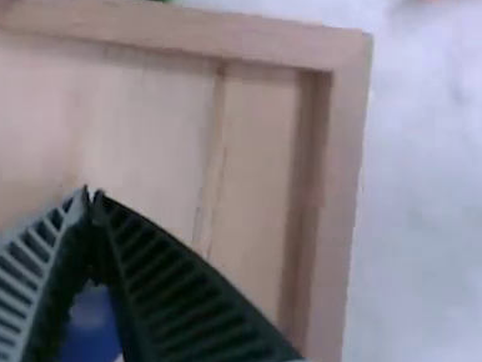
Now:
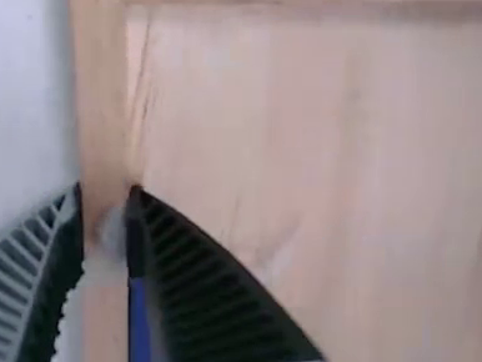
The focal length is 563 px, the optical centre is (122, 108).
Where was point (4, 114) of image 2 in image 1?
out of view
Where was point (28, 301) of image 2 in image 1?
on the gripper
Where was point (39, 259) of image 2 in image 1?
on the gripper
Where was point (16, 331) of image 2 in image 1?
on the gripper
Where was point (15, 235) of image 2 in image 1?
on the gripper
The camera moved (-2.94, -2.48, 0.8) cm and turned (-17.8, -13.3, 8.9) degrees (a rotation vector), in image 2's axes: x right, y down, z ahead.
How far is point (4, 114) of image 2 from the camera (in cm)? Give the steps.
In image 1: out of view, so can't triangulate
Depth ≈ 11.9 cm
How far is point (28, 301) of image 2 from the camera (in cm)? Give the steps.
In image 1: it moves with the camera, so can't triangulate
Depth ≈ 9.2 cm
